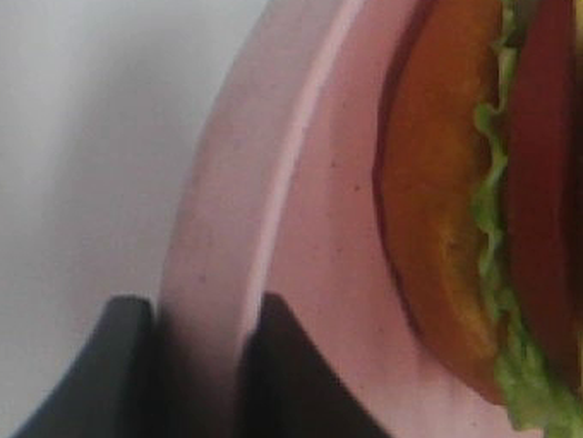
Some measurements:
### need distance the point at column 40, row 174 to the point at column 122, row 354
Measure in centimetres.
14.1 centimetres

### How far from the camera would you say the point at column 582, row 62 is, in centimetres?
14.4 centimetres

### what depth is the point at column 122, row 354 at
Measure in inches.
3.9 inches

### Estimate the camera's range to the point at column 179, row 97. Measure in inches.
10.4 inches

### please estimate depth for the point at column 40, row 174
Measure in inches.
9.0 inches

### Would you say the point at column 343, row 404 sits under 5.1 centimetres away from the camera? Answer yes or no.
No

